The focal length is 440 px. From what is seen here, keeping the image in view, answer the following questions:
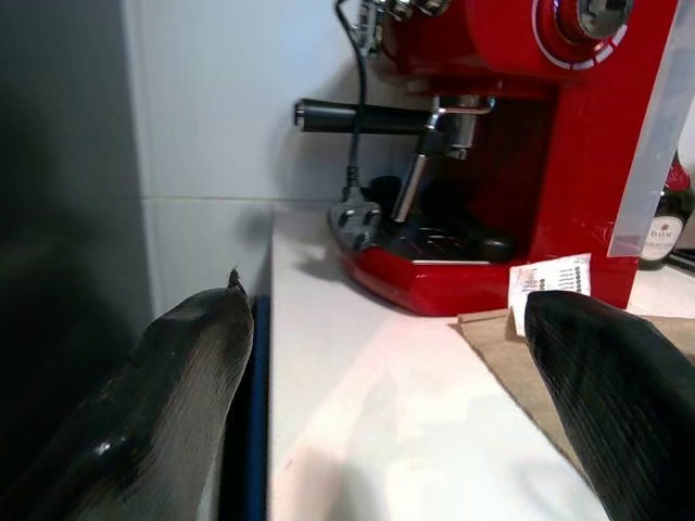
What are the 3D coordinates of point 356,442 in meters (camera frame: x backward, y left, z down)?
(-0.207, -0.001, 0.084)

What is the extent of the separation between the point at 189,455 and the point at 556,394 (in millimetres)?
71

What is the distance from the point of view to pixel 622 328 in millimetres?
74

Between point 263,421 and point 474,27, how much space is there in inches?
10.48

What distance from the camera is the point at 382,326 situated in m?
0.320

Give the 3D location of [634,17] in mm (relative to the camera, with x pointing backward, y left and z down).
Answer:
(-292, -186, -163)

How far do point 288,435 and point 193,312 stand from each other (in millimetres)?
146

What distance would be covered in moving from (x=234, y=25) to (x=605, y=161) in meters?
0.363

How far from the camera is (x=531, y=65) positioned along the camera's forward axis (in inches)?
11.49

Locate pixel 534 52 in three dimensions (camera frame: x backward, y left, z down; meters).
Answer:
(-0.288, -0.119, -0.138)

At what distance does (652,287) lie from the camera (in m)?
0.454

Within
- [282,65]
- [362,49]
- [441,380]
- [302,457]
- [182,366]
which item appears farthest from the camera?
[282,65]

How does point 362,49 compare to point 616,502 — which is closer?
point 616,502

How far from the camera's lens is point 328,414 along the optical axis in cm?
22.5

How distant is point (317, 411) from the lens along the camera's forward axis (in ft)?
0.740

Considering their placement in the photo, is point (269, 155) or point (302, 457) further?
point (269, 155)

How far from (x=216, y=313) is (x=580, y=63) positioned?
313mm

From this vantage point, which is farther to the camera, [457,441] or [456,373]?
[456,373]

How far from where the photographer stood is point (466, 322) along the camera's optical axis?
32.1cm

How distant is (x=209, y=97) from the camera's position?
456 mm

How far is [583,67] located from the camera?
0.976 feet

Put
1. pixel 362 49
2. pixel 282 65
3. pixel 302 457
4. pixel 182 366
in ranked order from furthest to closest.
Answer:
pixel 282 65 → pixel 362 49 → pixel 302 457 → pixel 182 366

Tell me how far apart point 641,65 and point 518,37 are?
97mm
